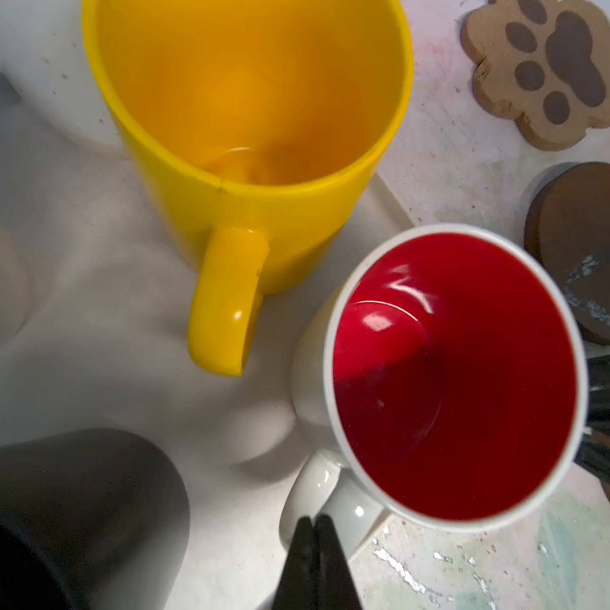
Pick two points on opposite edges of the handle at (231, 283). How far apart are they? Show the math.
True span ~ 3.8 cm
Edge pixels: (210, 371), (245, 229)
Span in pixels = sqrt((245 - 210)**2 + (371 - 229)**2) = 146 px
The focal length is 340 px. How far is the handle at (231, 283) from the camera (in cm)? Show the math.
Distance from the camera = focal length * true span / span in pixels = 340 * 3.8 / 146 = 8.8 cm
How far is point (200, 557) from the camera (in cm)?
15.5
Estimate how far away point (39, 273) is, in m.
0.16
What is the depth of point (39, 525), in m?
0.07
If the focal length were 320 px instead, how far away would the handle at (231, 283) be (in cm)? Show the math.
Distance from the camera = focal length * true span / span in pixels = 320 * 3.8 / 146 = 8.3 cm
